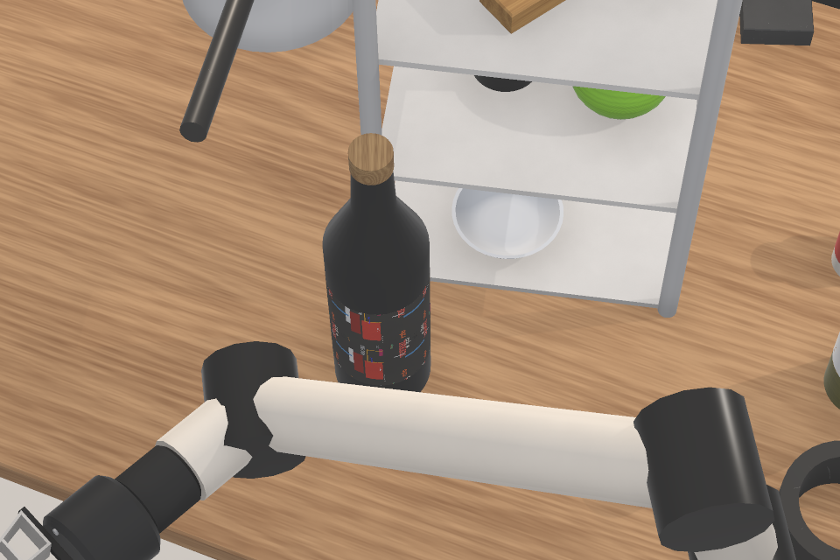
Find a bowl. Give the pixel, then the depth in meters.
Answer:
(506, 222), 1.590 meters

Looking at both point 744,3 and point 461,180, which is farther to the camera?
point 744,3

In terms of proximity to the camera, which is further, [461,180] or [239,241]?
[239,241]

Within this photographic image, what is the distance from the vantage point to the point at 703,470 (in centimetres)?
110.5

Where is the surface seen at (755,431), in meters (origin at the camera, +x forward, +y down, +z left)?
(1.503, 0.118, -0.260)

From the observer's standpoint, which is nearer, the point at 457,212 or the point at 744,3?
the point at 457,212

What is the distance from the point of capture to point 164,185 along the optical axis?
1624 millimetres

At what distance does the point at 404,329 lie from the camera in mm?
1416

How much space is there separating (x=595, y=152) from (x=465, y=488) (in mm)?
274

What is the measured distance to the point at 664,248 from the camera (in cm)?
158.0

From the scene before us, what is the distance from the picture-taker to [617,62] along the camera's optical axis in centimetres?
132.1

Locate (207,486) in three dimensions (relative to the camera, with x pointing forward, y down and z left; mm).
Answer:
(1333, 142, 146)

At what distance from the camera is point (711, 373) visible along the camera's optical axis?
1.529 metres

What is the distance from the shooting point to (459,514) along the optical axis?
1.470 meters

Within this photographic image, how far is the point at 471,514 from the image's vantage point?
4.823ft

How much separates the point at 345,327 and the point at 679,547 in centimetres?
36.9

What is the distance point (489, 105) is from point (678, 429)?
0.430m

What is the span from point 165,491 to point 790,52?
70.6cm
